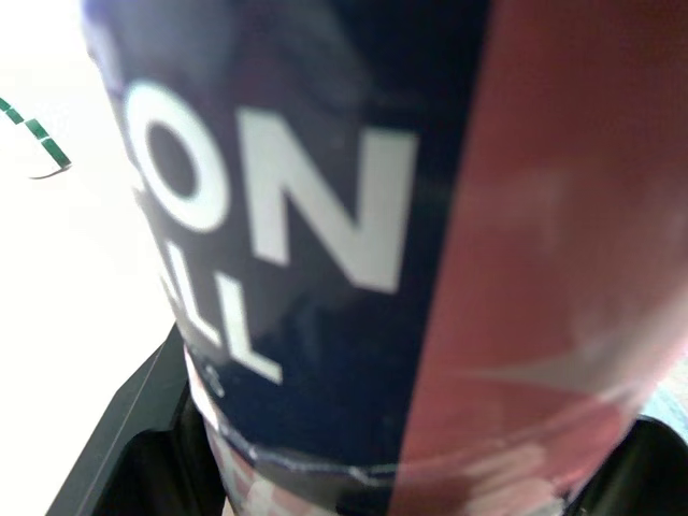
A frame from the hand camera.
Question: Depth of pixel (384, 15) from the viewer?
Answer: That's 0.030 m.

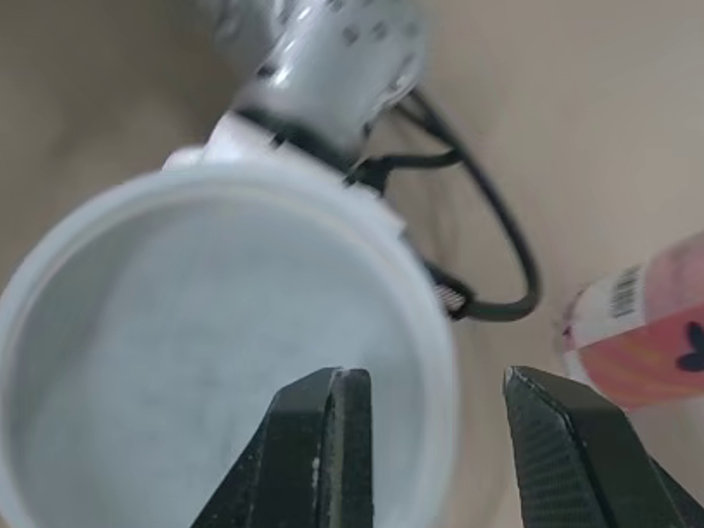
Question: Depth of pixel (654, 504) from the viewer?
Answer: That's 0.063 m.

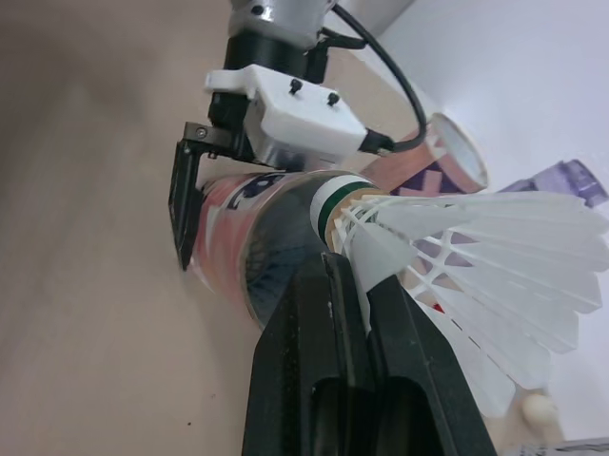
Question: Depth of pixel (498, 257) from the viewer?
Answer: That's 0.104 m.

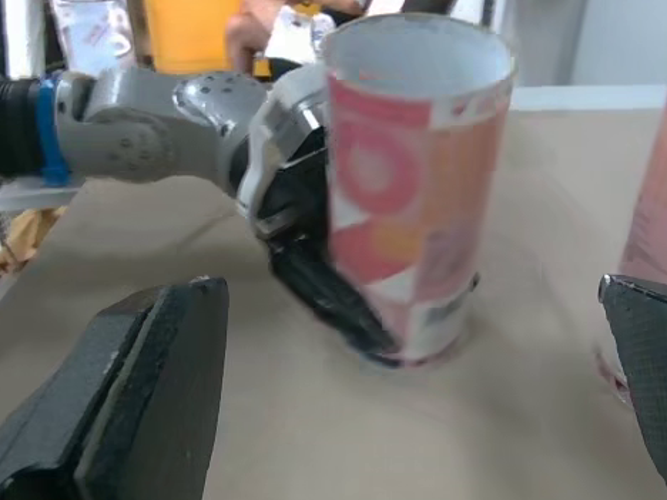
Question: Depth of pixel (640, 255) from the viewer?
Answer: That's 0.229 m.

